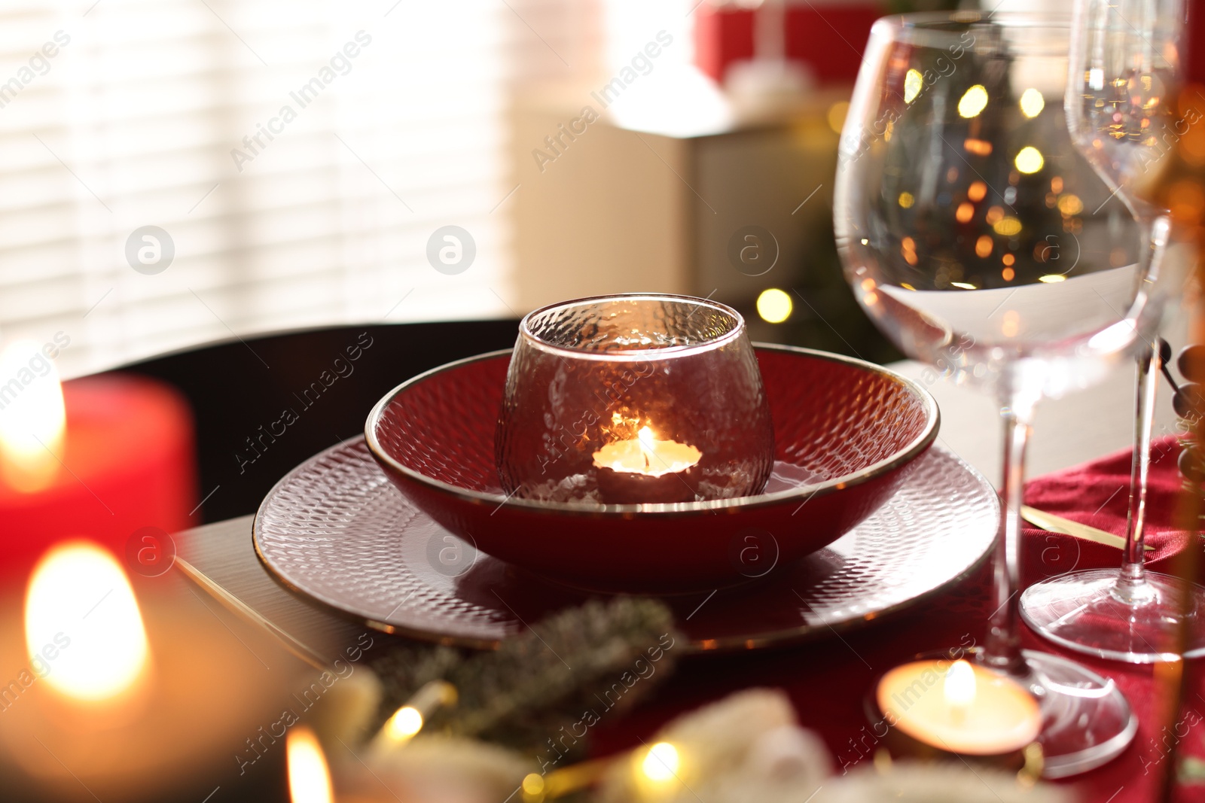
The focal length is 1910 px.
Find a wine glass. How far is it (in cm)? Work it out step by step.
Location: (997, 271)
Edges: (943, 18), (1093, 764)
Span in pixels = √((1093 − 943)² + (764 − 18)²) = 761 px
Real span ≈ 20.8 cm
Depth = focal length × real span ÷ span in pixels = 1910 × 20.8 ÷ 761 = 52.2 cm
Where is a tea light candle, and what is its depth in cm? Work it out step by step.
Location: (959, 708)
Edges: (877, 688), (1040, 726)
Span in pixels = √((1040 − 877)² + (726 − 688)²) = 167 px
Real span ≈ 4.8 cm
Depth = focal length × real span ÷ span in pixels = 1910 × 4.8 ÷ 167 = 54.9 cm
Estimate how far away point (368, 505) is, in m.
0.679
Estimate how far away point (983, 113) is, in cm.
51.8
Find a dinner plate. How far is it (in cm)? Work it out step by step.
Location: (500, 601)
Edges: (259, 553), (976, 565)
Span in pixels = √((976 − 259)² + (565 − 553)²) = 717 px
Real span ≈ 23.2 cm
Depth = focal length × real span ÷ span in pixels = 1910 × 23.2 ÷ 717 = 61.8 cm
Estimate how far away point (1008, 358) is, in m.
0.527
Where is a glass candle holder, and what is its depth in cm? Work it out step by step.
Location: (633, 405)
Edges: (503, 405), (765, 403)
Span in pixels = √((765 − 503)² + (405 − 403)²) = 262 px
Real span ≈ 8.7 cm
Depth = focal length × real span ÷ span in pixels = 1910 × 8.7 ÷ 262 = 63.4 cm
